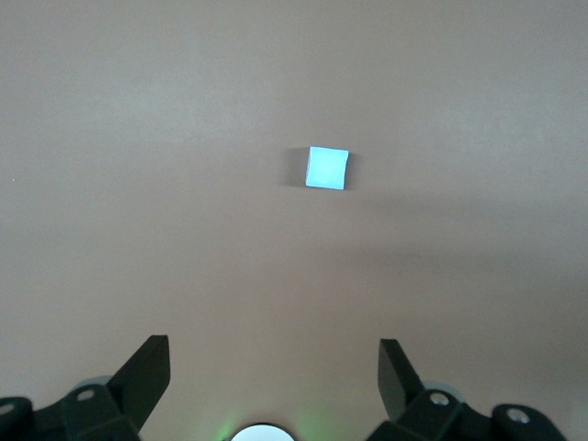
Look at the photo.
the point at (209,178) range from camera:
62 centimeters
front-most of the point at (522,282), the point at (128,423):
the point at (128,423)
depth of the light blue block at (328,168):
57 centimeters
Distance (the point at (522,282), the light blue block at (328,168)):
42 centimeters
the point at (546,157) depth (from camera):
60 centimeters
sensor-to-point at (505,415) distance:
10 centimeters
Distance (the point at (420,334), the point at (546,157)):
38 centimeters
